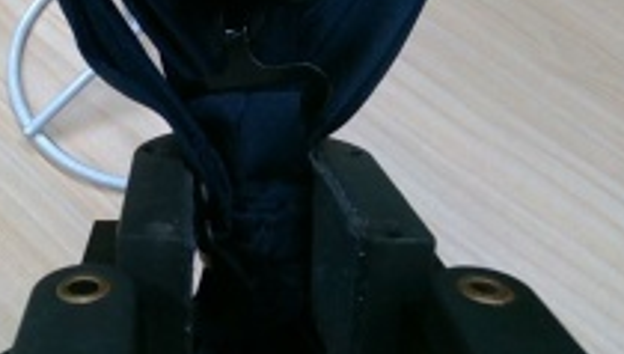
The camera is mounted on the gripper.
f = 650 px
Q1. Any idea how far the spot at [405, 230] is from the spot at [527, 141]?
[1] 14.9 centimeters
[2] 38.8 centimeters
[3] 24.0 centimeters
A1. 3

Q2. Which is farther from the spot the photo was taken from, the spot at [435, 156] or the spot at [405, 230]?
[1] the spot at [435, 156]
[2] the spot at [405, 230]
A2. 1

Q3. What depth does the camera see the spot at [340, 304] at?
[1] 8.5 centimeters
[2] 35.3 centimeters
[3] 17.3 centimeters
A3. 1

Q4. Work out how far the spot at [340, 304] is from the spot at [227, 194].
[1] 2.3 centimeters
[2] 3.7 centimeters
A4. 1

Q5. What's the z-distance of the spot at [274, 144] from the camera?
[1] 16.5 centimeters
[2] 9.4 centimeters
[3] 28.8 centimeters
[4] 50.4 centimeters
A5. 2

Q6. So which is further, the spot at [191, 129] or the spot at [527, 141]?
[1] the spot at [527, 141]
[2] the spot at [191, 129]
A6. 1

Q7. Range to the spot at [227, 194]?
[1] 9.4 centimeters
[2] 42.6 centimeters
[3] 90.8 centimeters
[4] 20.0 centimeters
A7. 1

